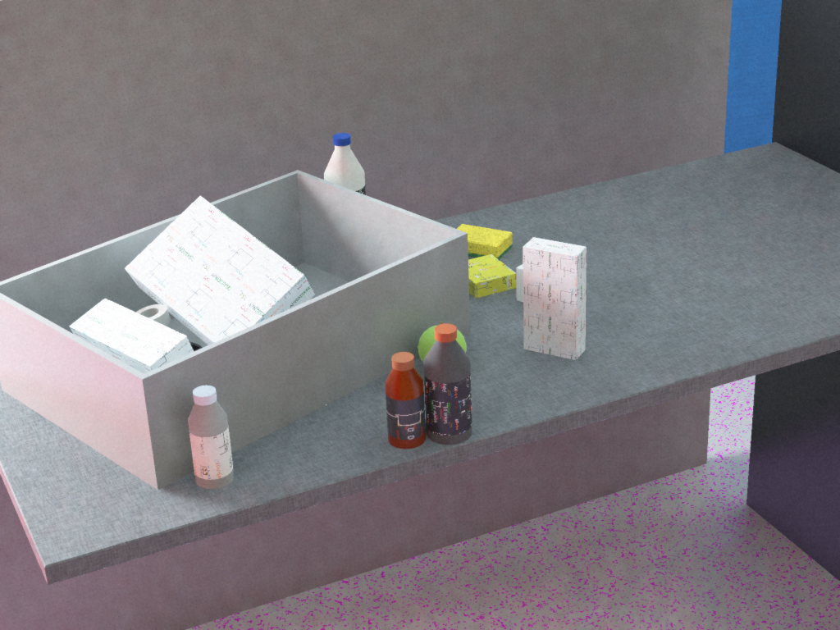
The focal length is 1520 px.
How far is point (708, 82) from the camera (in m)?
3.17
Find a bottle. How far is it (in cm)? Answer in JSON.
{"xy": [210, 440], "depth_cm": 198.5}
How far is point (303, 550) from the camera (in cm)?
320.7
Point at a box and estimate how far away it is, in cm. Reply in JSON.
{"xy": [490, 276], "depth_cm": 249.7}
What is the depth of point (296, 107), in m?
2.79
